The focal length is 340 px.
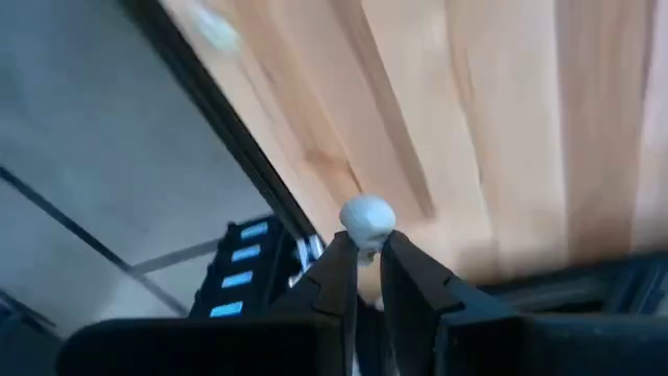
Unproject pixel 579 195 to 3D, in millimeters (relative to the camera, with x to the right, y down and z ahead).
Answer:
(173, 5, 241)

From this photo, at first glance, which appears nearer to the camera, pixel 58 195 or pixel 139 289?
pixel 58 195

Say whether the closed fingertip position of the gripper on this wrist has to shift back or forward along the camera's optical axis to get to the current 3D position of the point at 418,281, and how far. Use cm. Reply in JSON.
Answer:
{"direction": "back", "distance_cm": 3.8}

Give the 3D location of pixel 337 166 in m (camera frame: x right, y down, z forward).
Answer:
(-0.001, -0.015, 0.237)

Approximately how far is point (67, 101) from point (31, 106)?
5.27 inches

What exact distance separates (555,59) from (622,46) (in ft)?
0.106

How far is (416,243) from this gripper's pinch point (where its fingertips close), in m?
0.183

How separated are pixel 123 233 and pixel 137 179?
366 mm

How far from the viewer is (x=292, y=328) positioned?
3.4 cm

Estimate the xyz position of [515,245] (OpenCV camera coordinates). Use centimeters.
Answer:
(14.4, 4.7, 27.7)

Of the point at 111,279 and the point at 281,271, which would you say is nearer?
the point at 281,271

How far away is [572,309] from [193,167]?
4.014 feet

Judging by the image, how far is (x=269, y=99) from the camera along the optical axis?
0.683ft

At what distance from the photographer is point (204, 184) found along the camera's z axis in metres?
1.288

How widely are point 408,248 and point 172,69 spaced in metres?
0.181

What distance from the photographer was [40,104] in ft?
3.660

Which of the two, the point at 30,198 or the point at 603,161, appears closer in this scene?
the point at 603,161

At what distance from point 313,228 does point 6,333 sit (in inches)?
108.92

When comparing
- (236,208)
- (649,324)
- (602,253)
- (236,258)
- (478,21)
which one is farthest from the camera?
(236,208)

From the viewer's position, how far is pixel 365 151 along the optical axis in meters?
0.228

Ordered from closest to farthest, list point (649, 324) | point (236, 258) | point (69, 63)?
point (649, 324)
point (236, 258)
point (69, 63)

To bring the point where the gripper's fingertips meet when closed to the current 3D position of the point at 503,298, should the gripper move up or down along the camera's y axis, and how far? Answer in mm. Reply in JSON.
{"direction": "down", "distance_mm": 75}

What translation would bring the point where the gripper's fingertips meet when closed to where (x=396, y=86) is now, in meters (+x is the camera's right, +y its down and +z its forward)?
(0.022, -0.078, 0.089)

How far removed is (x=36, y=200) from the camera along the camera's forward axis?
4.613 feet

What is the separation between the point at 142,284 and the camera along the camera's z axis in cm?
175.1

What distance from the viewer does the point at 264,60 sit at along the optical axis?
0.193m

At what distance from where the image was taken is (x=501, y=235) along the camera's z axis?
27.1 centimetres
